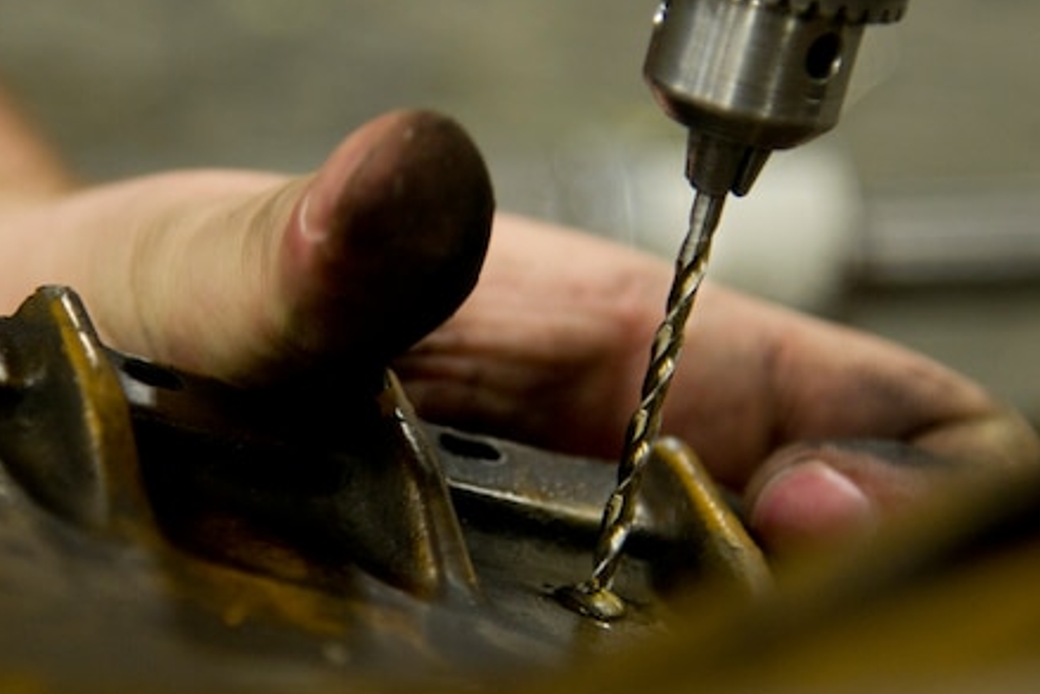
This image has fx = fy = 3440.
* **the twist drill bit near [647, 415] distance from viewpoint:** 45.9 cm
